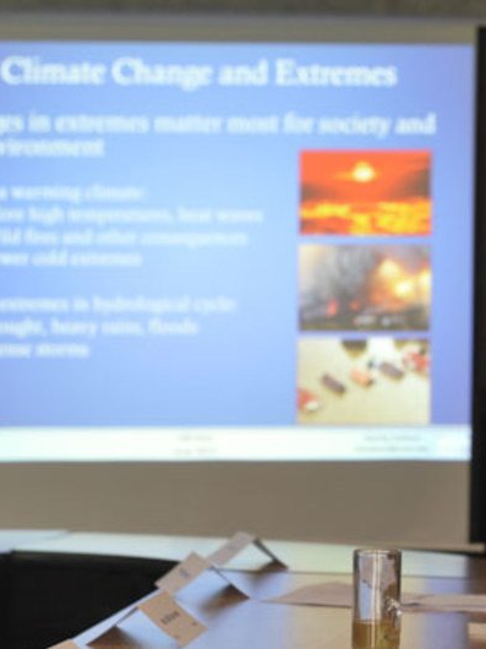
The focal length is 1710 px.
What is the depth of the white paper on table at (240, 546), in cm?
341.4
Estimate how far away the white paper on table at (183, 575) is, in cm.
302.0
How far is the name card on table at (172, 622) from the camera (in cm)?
260.2
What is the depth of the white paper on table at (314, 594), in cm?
310.7
